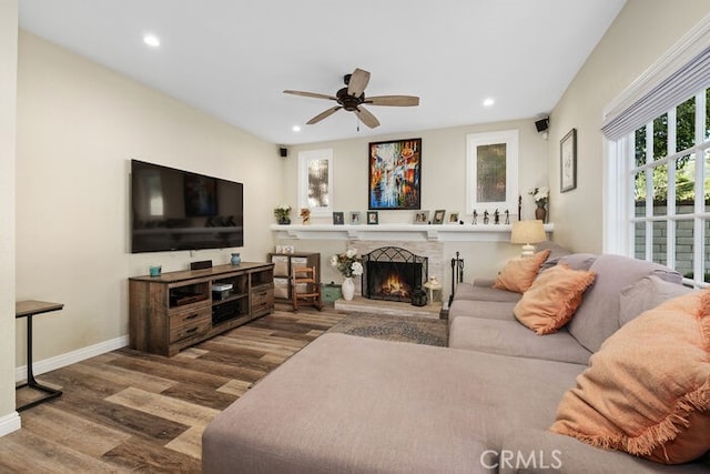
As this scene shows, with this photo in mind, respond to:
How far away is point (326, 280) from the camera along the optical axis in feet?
16.6

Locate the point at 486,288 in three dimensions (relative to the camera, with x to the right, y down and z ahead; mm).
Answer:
(1403, 545, 3357)

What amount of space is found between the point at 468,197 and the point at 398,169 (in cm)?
107

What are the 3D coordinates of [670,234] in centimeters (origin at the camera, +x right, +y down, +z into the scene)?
(180, -1, 179)

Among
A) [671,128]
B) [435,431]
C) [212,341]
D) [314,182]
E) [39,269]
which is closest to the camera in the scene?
[435,431]

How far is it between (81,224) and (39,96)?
100cm

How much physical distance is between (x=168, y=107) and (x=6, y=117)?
6.09 ft

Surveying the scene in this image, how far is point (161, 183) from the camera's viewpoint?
3143 mm

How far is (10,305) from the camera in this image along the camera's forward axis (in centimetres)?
172

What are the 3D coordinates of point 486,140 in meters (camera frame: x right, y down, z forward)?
(1.79, -1.31, 4.27)

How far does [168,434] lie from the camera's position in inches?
67.2

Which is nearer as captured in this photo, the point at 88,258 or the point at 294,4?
the point at 294,4

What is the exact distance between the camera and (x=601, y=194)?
94.4 inches

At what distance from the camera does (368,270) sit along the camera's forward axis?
15.6 feet

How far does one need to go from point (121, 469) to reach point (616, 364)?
6.66 feet

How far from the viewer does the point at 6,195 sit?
5.55 feet

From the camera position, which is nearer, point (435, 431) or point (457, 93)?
point (435, 431)

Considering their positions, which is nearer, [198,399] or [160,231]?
[198,399]

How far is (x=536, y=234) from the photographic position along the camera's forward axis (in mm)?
3389

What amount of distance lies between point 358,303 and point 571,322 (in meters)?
2.81

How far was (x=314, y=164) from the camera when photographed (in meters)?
5.18

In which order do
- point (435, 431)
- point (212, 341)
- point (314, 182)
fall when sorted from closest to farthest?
1. point (435, 431)
2. point (212, 341)
3. point (314, 182)

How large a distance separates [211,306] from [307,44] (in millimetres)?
2570
